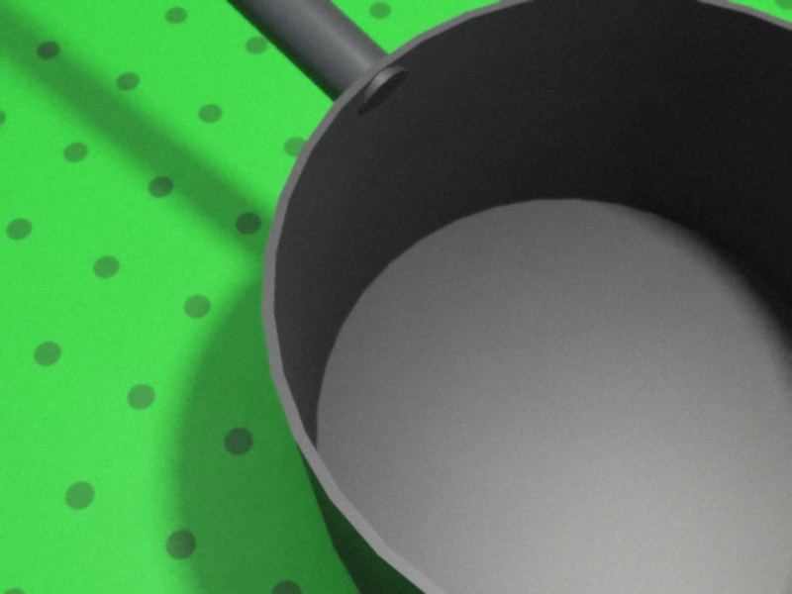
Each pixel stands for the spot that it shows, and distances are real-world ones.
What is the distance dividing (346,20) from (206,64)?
156 mm

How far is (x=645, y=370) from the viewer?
374mm

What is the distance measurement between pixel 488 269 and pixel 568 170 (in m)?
0.048

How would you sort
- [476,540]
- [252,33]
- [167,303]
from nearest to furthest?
1. [476,540]
2. [167,303]
3. [252,33]

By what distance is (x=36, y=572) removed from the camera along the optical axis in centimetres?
34.6

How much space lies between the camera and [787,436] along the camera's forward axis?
1.190 feet

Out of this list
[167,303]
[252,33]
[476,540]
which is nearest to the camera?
[476,540]

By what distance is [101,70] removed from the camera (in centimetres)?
44.3

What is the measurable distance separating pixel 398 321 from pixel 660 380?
9.8 cm

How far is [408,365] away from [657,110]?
4.95 inches

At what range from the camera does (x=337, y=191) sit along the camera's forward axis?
31.7cm

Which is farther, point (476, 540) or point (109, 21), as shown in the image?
point (109, 21)

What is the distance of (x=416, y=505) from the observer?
0.352m

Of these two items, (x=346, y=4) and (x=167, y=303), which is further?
(x=346, y=4)

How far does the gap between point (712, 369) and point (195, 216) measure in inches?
8.14

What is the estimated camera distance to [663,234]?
0.400 metres

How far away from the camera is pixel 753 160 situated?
353 millimetres

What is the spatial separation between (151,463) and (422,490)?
0.315 feet

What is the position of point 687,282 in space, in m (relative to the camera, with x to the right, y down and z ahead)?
(0.111, -0.005, 0.391)

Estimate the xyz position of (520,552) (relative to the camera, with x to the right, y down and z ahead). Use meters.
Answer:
(0.042, 0.086, 0.344)

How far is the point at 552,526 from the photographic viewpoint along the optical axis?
348 millimetres

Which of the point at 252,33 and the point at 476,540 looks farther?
the point at 252,33

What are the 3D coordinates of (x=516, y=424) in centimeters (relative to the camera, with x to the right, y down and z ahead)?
(4.3, 4.5, 36.5)
